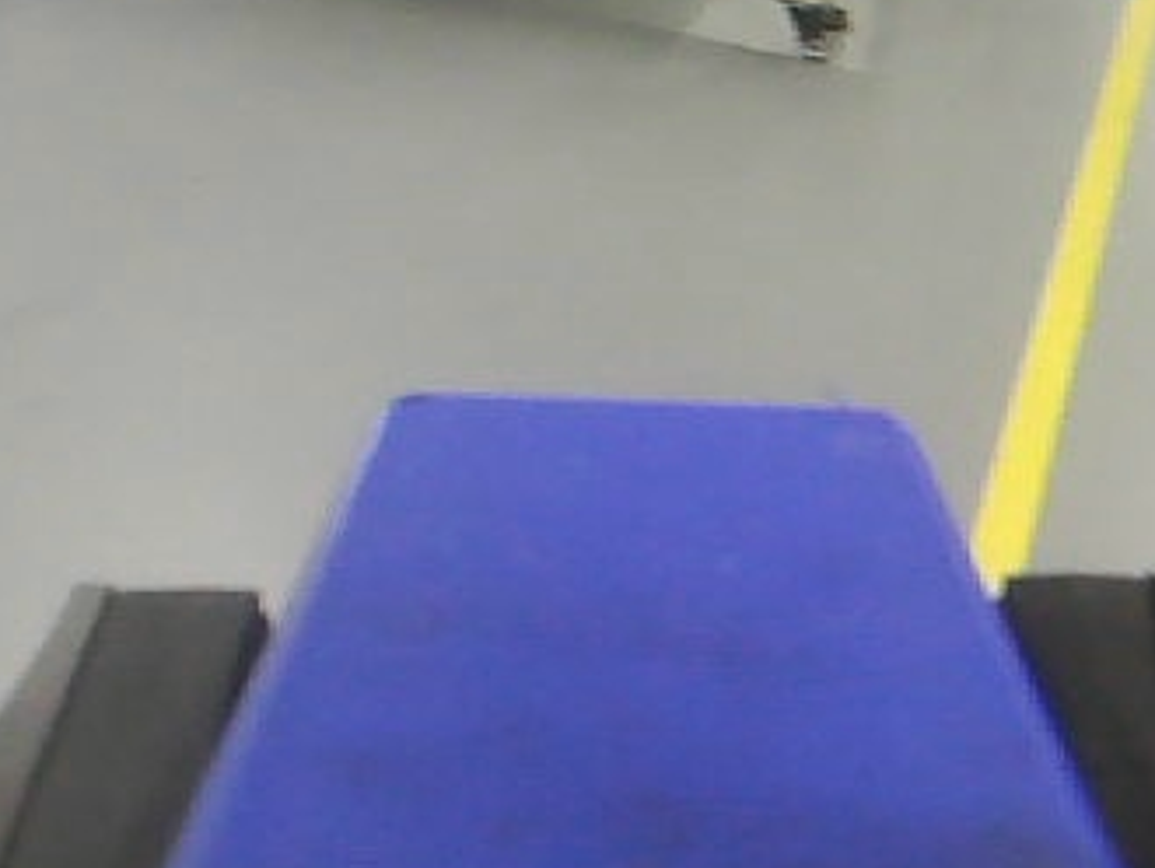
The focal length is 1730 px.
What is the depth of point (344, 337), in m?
1.931
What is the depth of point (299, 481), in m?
1.713
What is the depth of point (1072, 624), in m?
0.108
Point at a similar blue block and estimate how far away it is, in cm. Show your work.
Pixel: (642, 792)
Edges: (218, 761), (1065, 761)
Size in pixels = 1065 - 218 = 847 px
Physical size ≈ 4.1 cm
Distance from the camera = focal length * physical size / size in pixels = 1730 * 4.1 / 847 = 8.4 cm
